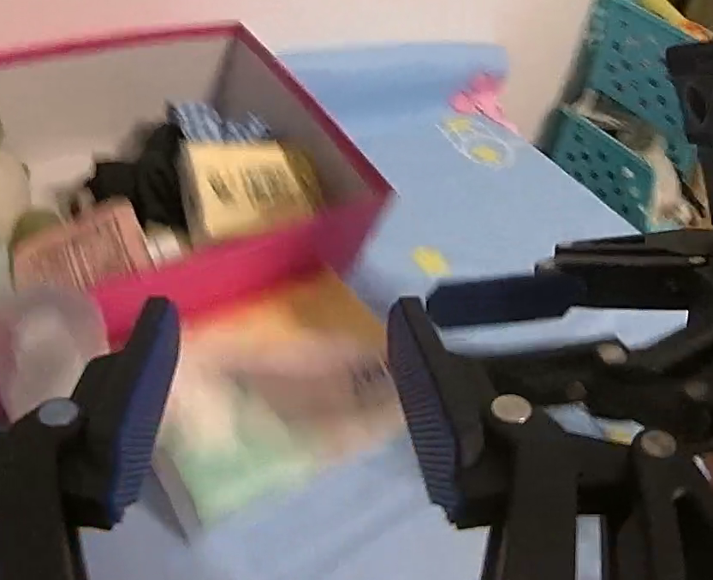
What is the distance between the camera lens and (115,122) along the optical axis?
0.319 m

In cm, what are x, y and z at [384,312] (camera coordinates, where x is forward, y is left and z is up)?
(33.7, -1.8, -1.4)

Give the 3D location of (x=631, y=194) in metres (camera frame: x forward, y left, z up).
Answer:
(0.807, -0.476, 0.139)

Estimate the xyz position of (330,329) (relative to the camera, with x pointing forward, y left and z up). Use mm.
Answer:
(248, 12, -19)

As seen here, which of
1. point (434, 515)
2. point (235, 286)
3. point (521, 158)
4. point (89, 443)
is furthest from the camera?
point (521, 158)

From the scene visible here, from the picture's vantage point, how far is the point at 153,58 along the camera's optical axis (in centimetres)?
29.9

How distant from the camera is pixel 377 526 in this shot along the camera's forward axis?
0.245 m

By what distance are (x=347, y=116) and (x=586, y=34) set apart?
22.27 inches

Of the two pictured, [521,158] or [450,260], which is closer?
[450,260]

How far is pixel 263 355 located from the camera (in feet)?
0.744

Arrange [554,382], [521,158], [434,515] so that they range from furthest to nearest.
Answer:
[521,158] → [434,515] → [554,382]

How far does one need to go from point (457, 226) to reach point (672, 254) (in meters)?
0.242

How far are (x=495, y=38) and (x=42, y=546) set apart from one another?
0.687m

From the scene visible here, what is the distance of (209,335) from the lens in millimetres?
227

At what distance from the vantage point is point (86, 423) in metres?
0.076

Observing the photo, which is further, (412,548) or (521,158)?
(521,158)

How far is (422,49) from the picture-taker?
1.676 feet

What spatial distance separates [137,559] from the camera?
20.0 cm

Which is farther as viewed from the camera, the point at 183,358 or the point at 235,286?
the point at 235,286

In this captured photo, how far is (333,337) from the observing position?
0.245 metres

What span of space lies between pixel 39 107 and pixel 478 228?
337mm

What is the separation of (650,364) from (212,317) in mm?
182

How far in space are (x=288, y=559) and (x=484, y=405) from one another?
17.9cm
